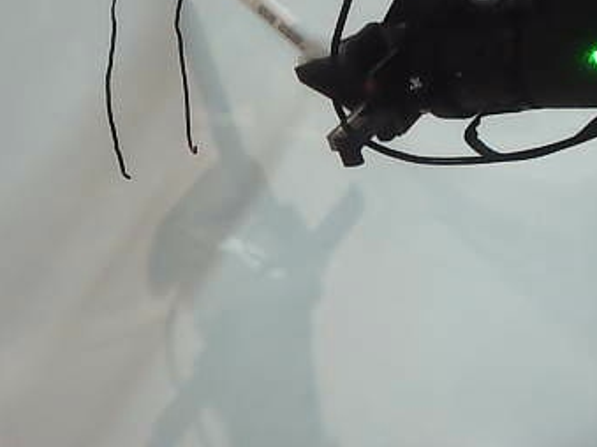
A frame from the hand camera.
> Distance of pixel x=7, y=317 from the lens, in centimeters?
50 centimeters
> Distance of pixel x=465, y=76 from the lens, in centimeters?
39 centimeters
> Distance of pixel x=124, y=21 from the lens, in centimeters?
50 centimeters
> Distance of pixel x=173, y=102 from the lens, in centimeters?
53 centimeters
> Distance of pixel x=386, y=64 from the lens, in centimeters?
41 centimeters
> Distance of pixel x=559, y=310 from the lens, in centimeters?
74 centimeters
